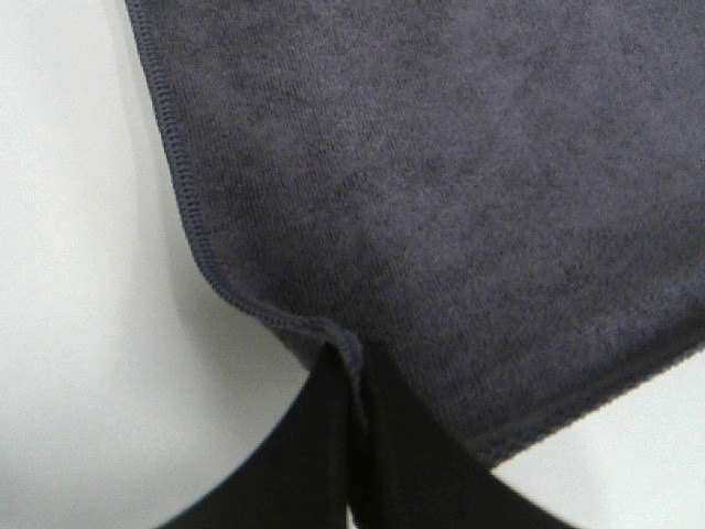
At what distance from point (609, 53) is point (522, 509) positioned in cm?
18.9

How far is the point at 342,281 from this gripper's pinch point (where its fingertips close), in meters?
0.04

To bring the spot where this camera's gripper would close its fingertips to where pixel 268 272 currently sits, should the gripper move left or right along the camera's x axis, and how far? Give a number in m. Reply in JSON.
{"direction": "left", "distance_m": 0.024}

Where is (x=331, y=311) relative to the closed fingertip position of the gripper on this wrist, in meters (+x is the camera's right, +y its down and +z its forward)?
(-0.006, -0.011, 0.035)

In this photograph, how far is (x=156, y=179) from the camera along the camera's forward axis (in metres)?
0.17

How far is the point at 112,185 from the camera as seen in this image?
0.16 m

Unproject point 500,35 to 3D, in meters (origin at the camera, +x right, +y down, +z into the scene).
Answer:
(0.055, -0.075, 0.200)

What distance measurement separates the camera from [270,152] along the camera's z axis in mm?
170

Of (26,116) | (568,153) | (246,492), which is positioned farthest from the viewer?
(568,153)

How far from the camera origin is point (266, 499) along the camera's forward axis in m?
0.06

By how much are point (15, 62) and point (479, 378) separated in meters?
0.17

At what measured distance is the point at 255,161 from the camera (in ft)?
0.55

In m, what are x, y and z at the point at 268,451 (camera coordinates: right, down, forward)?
(-0.012, 0.030, 0.077)

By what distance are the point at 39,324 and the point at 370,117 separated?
0.12 metres

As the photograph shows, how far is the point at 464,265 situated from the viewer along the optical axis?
166 mm

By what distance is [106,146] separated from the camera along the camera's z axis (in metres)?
0.17

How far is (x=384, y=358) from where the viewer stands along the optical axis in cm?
10.8

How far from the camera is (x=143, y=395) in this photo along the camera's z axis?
0.15 meters

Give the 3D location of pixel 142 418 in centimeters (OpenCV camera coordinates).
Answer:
(-5.6, 4.8, 14.7)

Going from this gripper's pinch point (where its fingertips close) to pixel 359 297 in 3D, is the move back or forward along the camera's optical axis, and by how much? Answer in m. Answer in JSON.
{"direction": "forward", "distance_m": 0.037}

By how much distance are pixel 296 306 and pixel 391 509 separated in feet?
0.32

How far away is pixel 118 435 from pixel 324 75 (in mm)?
125

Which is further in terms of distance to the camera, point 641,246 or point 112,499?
point 641,246

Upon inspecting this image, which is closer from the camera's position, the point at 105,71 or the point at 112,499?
the point at 112,499

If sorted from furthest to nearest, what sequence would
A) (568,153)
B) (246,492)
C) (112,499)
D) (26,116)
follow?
(568,153) > (26,116) > (112,499) > (246,492)

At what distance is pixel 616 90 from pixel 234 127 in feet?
0.45
